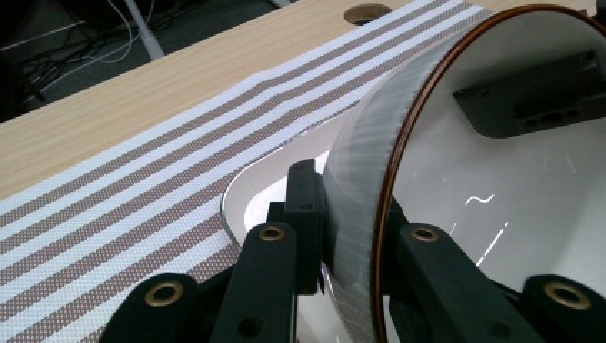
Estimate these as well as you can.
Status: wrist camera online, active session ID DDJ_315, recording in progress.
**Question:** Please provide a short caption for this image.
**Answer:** Robot gripper holding a brown-rimmed bowl above a striped mat

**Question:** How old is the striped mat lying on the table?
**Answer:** The age of the striped mat cannot be determined from the photo.

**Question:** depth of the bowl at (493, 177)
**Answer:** 0.131 metres

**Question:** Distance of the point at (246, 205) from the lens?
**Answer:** 0.177 metres

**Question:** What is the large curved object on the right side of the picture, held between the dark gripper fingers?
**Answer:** It is a bowl with a brown rim and a whitish interior.

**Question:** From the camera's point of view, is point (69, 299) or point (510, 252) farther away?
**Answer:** point (69, 299)

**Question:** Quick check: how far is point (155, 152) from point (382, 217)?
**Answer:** 0.204 metres

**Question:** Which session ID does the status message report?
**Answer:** DDJ_315

